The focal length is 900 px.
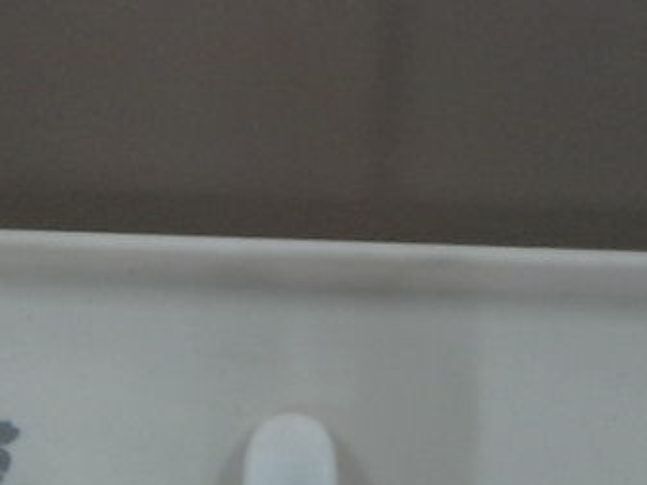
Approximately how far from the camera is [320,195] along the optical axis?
0.574 ft

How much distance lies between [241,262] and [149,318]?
2.1 cm

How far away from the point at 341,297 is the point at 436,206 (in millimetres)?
26

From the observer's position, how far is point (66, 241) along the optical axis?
171mm

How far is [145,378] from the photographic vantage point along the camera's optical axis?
17.3 centimetres

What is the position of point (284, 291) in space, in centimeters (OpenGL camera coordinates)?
(-0.8, -1.0, -17.4)

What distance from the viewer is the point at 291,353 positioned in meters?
0.17

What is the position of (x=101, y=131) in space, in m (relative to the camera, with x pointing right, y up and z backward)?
(-0.043, 0.022, -0.173)

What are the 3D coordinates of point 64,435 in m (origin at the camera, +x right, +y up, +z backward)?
(-0.050, -0.037, -0.172)

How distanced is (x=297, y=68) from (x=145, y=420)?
75mm

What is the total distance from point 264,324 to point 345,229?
2.4 centimetres

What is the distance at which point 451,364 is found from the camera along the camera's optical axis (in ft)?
0.57

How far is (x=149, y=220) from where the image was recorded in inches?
6.85

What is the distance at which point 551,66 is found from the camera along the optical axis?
0.18 m

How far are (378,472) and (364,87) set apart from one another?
2.94 inches

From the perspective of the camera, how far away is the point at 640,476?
0.18m

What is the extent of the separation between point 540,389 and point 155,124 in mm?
91

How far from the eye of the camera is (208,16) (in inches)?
6.85
